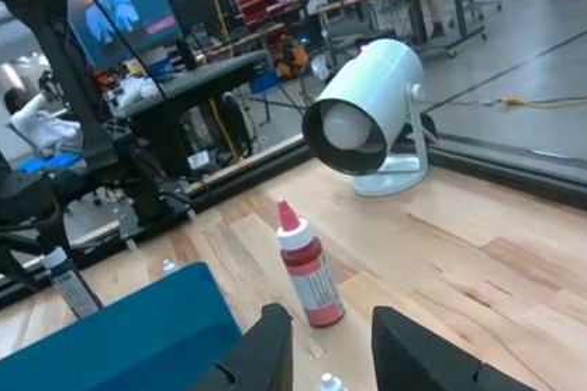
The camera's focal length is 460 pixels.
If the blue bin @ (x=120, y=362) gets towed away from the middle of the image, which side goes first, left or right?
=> Left.
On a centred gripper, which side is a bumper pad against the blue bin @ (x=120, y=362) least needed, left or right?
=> Right.
